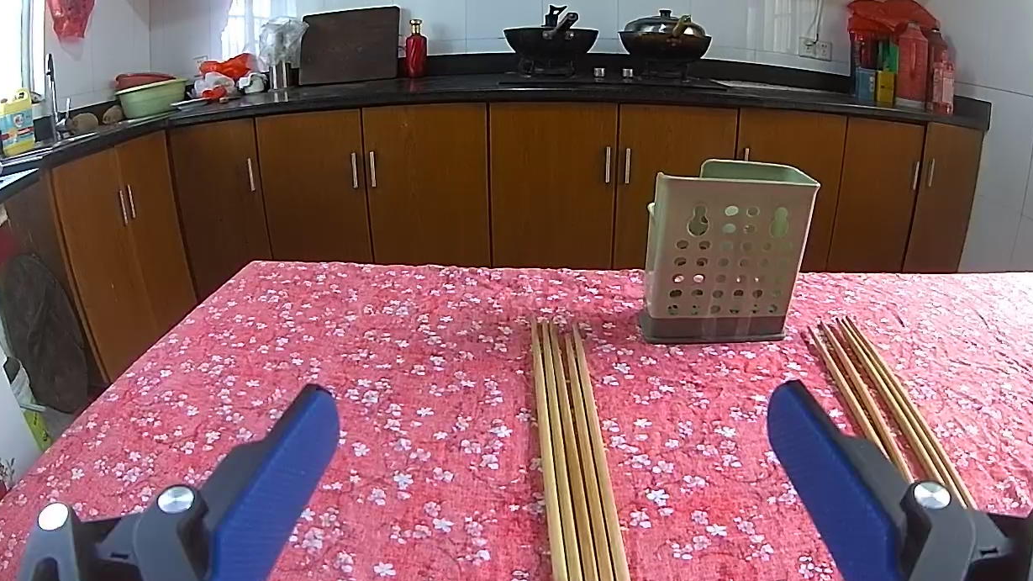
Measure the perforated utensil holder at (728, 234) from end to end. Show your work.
Actual span: about 15.9 cm
Opposite edges: (721, 342), (737, 162)
Span in pixels = sqrt((737 - 721)^2 + (342 - 162)^2) = 181 px
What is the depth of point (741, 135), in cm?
154.0
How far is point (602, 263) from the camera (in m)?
1.668
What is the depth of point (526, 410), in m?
0.346
